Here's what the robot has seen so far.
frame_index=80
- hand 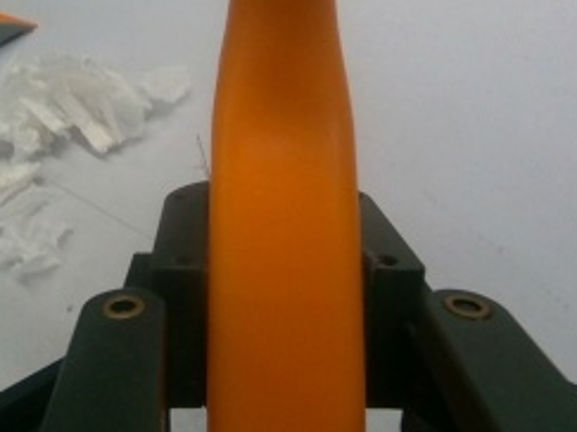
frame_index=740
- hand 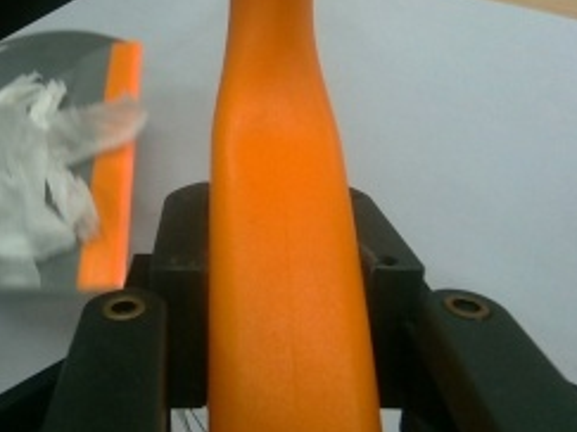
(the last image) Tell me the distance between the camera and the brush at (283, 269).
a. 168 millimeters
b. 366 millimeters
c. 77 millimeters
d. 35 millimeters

c

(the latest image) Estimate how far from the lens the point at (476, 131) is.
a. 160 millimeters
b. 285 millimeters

b

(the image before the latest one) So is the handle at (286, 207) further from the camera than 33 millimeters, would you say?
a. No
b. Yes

b

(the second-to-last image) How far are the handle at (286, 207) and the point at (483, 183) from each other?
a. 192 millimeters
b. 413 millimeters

a

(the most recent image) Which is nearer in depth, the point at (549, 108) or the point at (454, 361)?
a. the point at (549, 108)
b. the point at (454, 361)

b

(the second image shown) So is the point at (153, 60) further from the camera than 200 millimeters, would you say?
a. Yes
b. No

a

